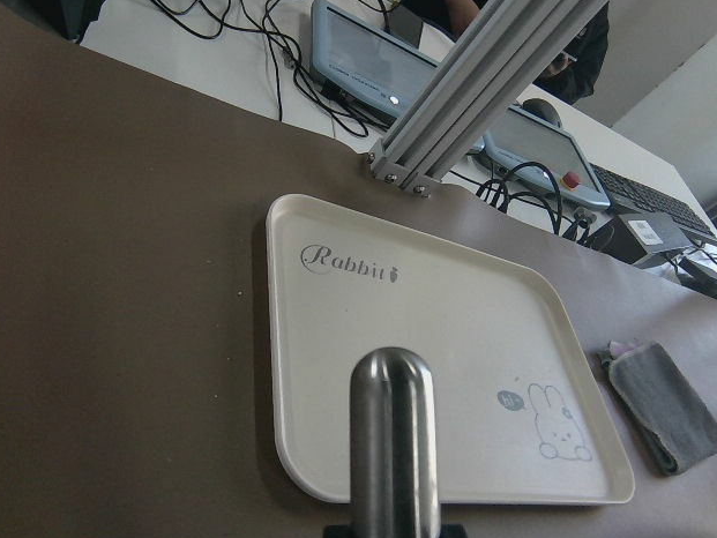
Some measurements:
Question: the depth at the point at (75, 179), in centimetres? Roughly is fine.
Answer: Approx. 32 centimeters

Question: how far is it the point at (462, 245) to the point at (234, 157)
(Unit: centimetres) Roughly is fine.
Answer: Approx. 21 centimeters

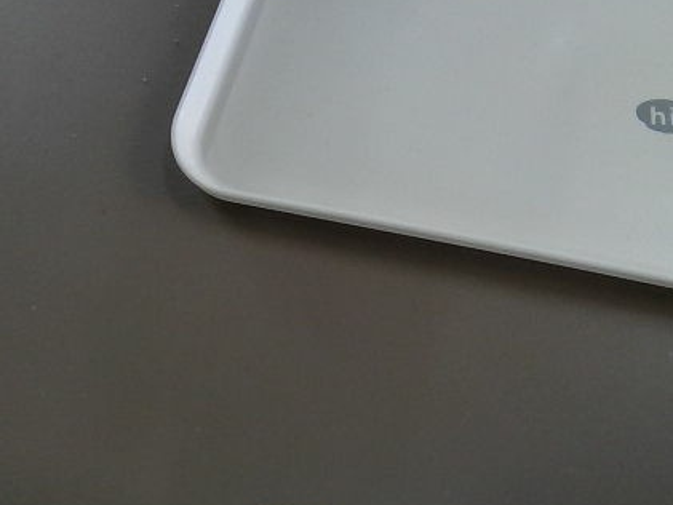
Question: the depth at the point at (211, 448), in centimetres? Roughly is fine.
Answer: Approx. 28 centimeters

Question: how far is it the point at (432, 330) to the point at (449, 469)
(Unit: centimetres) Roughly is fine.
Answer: Approx. 5 centimeters

